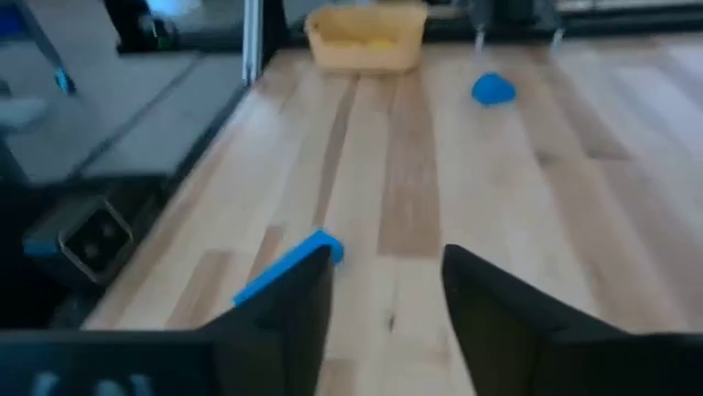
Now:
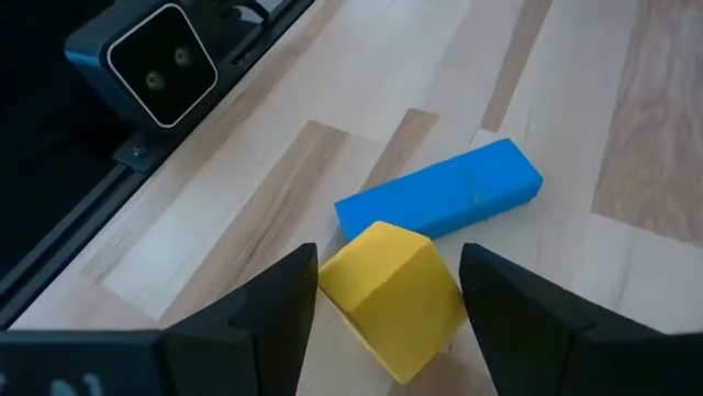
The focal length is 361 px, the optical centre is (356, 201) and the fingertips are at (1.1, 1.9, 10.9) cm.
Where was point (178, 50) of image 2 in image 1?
[105, 227]
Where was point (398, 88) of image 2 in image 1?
[259, 215]
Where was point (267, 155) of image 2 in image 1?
[179, 280]
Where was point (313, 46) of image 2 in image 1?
[202, 198]
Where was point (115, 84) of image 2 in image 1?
[65, 260]
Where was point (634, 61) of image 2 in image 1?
[389, 169]
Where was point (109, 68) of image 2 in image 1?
[61, 252]
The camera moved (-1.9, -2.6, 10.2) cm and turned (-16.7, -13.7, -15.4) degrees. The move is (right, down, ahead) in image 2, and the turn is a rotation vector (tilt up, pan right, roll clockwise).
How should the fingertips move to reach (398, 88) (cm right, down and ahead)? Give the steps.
Same point in image 1: (259, 215)
Lens distortion: small
Without the rotation = (259, 215) rotated by (16.7, 13.7, 15.4) degrees = (359, 95)
Shift in x = 359 − 398 = -39 px
Pixels from centre = 359 − 356 = 3 px
Depth = (focal length × move right − pixels from centre × move ahead) / shift = (361 × (-1.9) − 3 × 10.2) / (-39) = (-685.9 − 30.6) / (-39) = -716.5 / (-39) = 18.4 cm
Right of the camera = (x − centre x) × depth / focal length = (398 − 356) × 18.4 / 361 = 2.1 cm
Down from the camera = (y − centre y) × depth / focal length = (88 − 201) × 18.4 / 361 = -5.8 cm
Offset = (right, down, depth) − fingertips = (2.1, -5.8, 18.4) − (1.1, 1.9, 10.9) = (1.0, -7.7, 7.5) cm
Between the fingers? no
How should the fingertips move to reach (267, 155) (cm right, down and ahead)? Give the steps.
Same point in image 1: (179, 280)
Lens distortion: small
Without the rotation = (179, 280) rotated by (16.7, 13.7, 15.4) degrees = (277, 138)
Shift in y = 138 − 155 = -17 px
Pixels from centre = 138 − 201 = -63 px
Depth = (focal length × move down − pixels from centre × move ahead) / shift = (361 × (-2.6) − (-63) × 10.2) / (-17) = (-938.6 − (-642.6)) / (-17) = -296 / (-17) = 17.4 cm
Right of the camera = (x − centre x) × depth / focal length = (267 − 356) × 17.4 / 361 = -4.3 cm
Down from the camera = (y − centre y) × depth / focal length = (155 − 201) × 17.4 / 361 = -2.2 cm
Offset = (right, down, depth) − fingertips = (-4.3, -2.2, 17.4) − (1.1, 1.9, 10.9) = (-5.4, -4.1, 6.5) cm
Between the fingers? no
